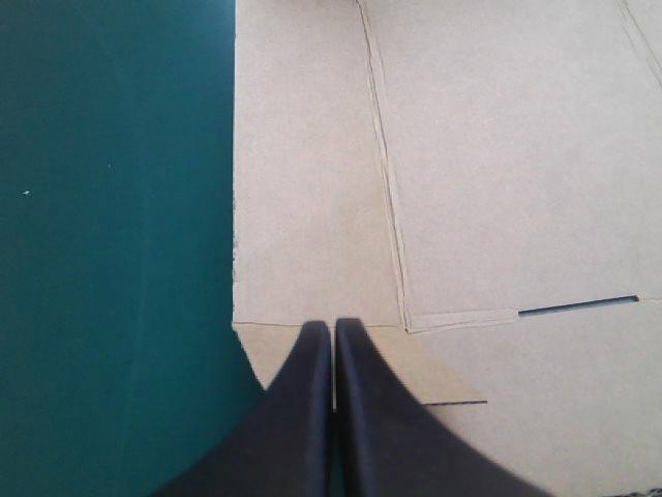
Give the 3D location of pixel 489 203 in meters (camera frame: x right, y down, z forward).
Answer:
(0.094, -0.011, 0.296)

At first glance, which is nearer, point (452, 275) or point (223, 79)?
point (452, 275)

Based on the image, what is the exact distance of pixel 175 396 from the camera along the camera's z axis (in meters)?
0.296

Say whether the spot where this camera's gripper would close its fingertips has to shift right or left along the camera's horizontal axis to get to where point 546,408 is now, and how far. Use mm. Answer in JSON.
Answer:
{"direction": "right", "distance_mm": 102}

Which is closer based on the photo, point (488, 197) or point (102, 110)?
point (488, 197)

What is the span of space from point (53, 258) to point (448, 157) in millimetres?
278

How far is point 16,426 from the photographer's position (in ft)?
1.016

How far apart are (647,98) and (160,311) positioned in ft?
1.056

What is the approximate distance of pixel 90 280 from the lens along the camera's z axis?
13.60 inches

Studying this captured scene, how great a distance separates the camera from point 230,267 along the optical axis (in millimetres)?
325

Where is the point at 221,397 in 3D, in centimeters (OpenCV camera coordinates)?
(-5.9, 9.8, 28.9)

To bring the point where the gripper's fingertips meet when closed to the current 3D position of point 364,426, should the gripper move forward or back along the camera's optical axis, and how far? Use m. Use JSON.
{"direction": "back", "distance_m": 0.046}

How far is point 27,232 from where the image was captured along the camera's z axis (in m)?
0.377

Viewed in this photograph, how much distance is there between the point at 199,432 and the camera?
283mm

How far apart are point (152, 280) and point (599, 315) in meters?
0.261

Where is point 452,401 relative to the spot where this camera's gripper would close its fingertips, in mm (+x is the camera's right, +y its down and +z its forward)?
(60, 56, 134)

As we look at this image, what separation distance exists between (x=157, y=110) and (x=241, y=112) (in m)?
0.099

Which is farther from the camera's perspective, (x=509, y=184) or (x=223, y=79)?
(x=223, y=79)

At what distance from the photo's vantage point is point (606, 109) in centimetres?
31.0

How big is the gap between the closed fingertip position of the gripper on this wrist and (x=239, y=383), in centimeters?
18.7

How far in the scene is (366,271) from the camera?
11.15 inches

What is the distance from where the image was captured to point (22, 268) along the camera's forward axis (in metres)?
0.363

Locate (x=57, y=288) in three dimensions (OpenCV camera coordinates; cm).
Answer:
(-18.2, 4.4, 34.8)

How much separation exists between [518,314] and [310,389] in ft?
0.690

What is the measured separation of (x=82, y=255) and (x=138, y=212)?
0.047 meters
